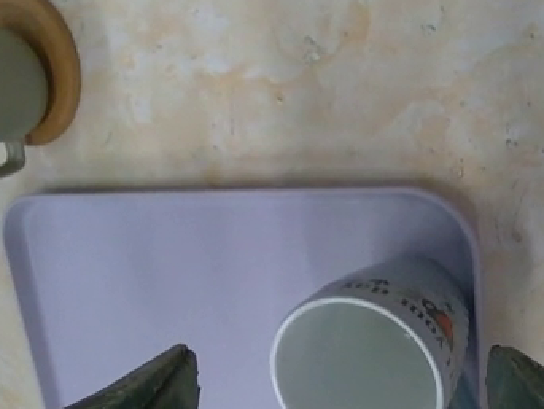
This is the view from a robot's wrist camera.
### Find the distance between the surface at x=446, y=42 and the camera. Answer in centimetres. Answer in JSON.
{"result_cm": 26.8}

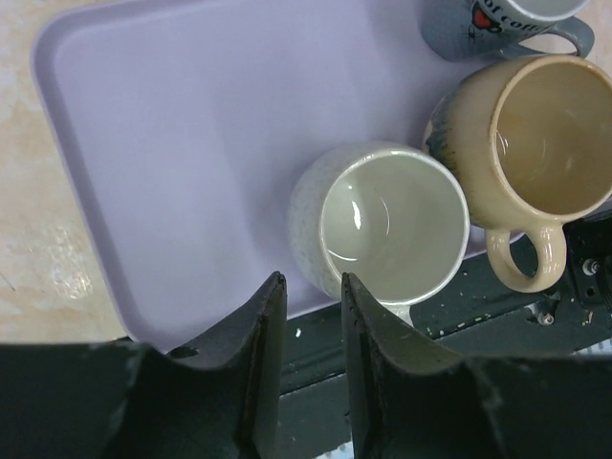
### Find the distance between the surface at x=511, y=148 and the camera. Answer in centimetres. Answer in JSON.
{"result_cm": 24.6}

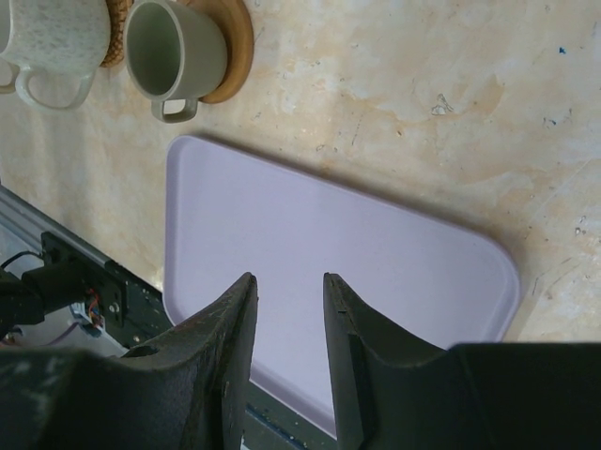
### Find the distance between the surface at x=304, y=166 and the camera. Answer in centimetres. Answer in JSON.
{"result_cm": 28.0}

